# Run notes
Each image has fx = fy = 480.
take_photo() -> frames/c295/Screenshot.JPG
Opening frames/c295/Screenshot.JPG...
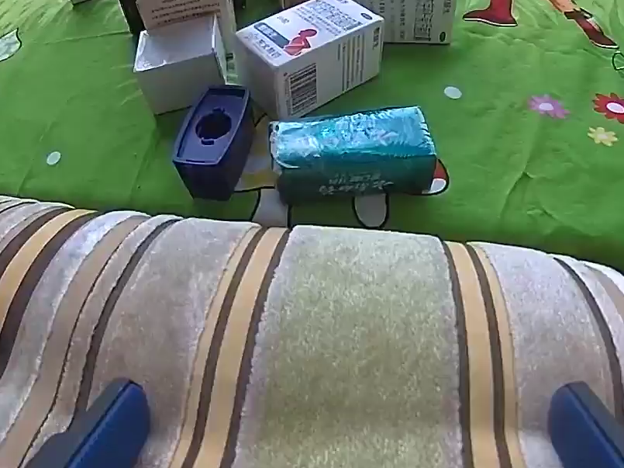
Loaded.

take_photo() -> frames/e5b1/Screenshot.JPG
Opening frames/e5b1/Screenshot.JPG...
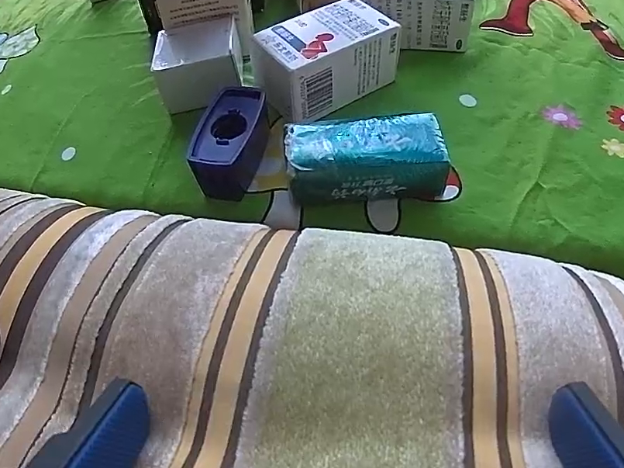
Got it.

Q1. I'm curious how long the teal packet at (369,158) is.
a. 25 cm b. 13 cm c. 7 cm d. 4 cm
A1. c

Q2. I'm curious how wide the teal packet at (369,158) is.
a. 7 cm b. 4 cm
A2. b

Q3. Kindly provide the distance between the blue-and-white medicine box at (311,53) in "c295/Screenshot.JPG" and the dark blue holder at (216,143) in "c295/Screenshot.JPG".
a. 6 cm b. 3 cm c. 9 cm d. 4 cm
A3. a

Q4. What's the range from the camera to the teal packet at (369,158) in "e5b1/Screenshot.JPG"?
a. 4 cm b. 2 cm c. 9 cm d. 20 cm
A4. d

